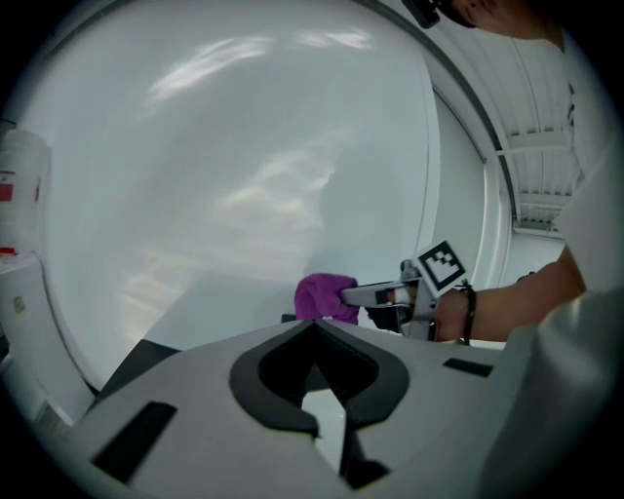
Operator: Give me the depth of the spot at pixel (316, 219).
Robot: That's 338 mm.
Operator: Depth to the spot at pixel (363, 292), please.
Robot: Maybe 209 mm.
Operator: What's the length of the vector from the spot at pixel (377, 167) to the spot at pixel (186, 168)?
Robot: Roughly 478 mm.
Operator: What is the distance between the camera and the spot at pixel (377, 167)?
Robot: Roughly 370 mm from the viewpoint.
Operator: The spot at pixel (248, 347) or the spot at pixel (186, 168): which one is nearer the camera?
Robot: The spot at pixel (248, 347).
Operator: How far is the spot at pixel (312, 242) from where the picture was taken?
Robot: Depth: 344 mm.
